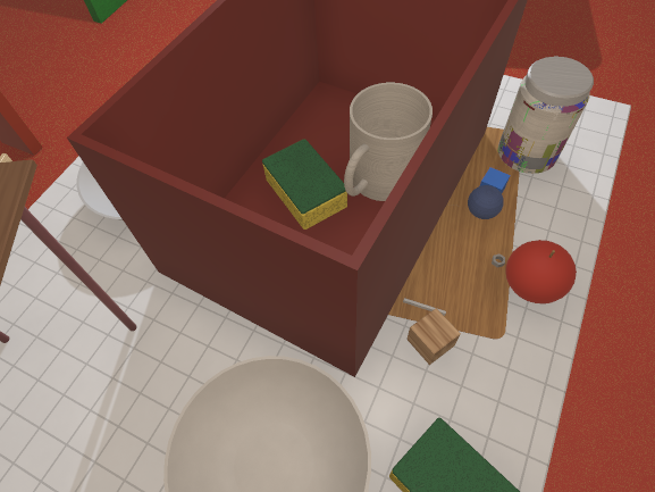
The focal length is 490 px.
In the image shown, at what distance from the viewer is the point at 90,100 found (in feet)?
5.429

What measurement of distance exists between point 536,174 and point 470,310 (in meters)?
0.216

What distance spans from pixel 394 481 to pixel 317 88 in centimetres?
53.4

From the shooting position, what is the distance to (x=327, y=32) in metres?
0.653

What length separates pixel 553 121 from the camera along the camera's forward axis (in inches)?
21.38

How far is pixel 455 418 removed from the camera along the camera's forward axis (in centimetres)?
46.9

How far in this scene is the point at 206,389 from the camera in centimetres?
44.7

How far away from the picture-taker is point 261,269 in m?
0.391

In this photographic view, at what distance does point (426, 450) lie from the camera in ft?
1.369

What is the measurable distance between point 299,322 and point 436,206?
196 millimetres

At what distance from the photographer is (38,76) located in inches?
68.40

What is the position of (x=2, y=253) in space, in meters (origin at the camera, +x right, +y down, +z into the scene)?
(-0.203, 0.005, 0.297)

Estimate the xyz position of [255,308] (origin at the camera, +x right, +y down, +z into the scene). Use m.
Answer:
(-0.072, 0.062, 0.482)

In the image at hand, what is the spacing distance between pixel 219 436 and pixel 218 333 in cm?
11.0

